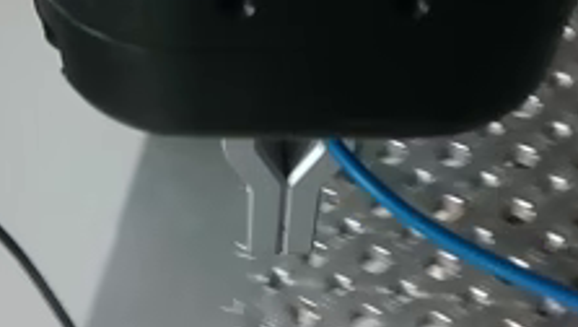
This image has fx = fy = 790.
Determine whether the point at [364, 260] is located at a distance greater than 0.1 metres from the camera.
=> yes
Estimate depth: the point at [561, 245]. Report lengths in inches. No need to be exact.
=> 10
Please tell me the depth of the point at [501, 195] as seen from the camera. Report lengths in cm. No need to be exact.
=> 25
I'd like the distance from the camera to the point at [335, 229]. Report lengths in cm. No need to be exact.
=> 26
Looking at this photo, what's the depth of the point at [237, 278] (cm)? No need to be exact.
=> 26
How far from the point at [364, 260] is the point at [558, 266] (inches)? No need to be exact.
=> 2
